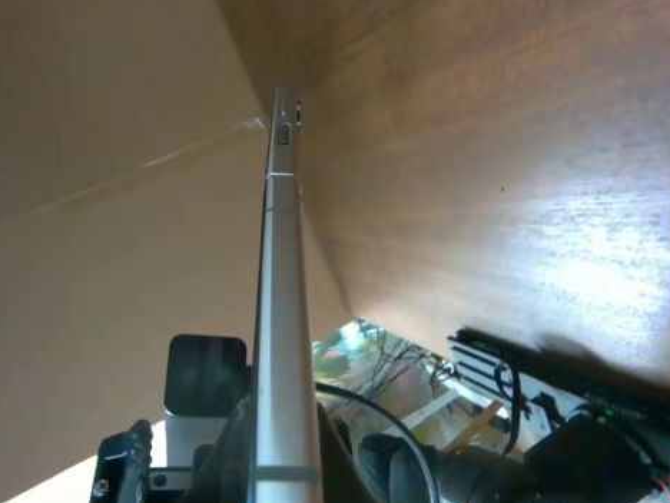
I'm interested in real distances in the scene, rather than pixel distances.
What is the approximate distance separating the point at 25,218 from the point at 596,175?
0.73 m

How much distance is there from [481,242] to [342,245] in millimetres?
325

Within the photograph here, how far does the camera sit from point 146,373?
0.75 meters

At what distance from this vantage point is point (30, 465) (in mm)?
688

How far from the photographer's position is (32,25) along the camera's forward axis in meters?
0.65

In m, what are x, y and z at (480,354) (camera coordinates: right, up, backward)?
(0.146, -0.105, -0.487)

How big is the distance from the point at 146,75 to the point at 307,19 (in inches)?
12.87

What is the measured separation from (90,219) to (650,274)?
0.70 m

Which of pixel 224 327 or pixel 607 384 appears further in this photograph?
pixel 224 327

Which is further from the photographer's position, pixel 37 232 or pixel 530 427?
pixel 37 232

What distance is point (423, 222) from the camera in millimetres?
509

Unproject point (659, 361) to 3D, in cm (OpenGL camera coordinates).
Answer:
(21.7, -7.4, -33.2)

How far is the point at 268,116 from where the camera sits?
787mm

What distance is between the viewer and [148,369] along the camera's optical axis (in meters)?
0.75

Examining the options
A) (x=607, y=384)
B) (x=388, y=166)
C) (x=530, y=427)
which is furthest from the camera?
(x=388, y=166)

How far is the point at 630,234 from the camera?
12.02 inches

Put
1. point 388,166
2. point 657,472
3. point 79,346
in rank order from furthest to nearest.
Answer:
point 79,346, point 388,166, point 657,472

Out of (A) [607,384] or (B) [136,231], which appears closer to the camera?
(A) [607,384]

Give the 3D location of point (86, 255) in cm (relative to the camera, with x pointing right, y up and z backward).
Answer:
(-39.3, -0.7, -69.9)

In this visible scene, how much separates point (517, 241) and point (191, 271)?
0.54 m

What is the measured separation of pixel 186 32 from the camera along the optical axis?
732 mm

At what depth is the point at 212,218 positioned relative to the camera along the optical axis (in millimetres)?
771

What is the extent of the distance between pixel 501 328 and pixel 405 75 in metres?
0.26
